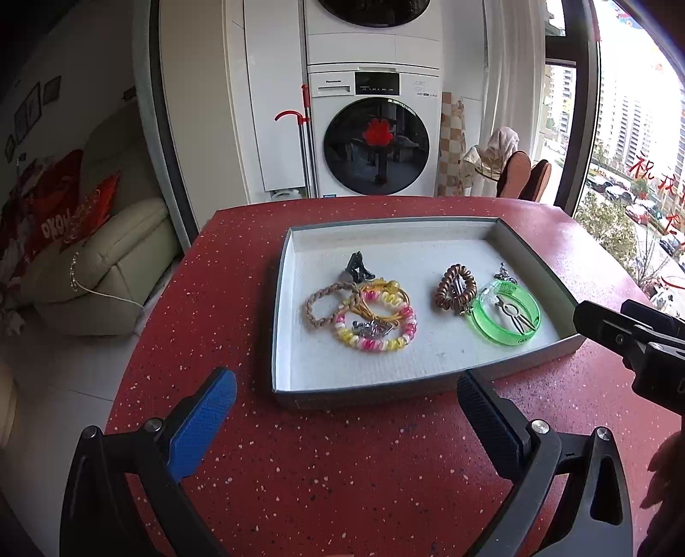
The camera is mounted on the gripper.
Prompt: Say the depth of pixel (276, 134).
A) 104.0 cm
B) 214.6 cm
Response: A

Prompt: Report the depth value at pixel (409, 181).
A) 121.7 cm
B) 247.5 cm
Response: A

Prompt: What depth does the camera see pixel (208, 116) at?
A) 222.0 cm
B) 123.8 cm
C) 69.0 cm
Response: C

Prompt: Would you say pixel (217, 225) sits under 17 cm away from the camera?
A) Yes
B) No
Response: B

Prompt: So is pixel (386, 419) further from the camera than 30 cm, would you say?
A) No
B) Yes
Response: A

